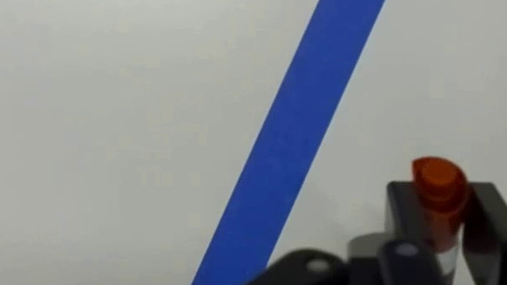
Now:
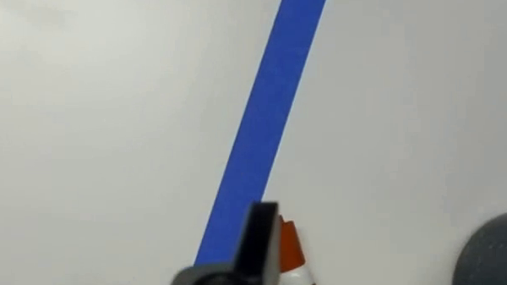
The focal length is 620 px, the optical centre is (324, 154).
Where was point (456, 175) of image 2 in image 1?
out of view
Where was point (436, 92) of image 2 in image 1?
out of view
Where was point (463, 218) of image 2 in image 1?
out of view
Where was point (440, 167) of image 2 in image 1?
out of view
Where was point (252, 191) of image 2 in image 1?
[335, 81]
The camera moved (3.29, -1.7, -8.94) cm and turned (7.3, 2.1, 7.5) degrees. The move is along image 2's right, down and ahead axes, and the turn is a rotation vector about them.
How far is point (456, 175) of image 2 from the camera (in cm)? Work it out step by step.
Match in image 1: out of view, so can't triangulate
Depth by eye ≈ 36.3 cm
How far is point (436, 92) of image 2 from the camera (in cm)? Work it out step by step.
Match in image 1: out of view, so can't triangulate
Depth by eye ≈ 36.3 cm
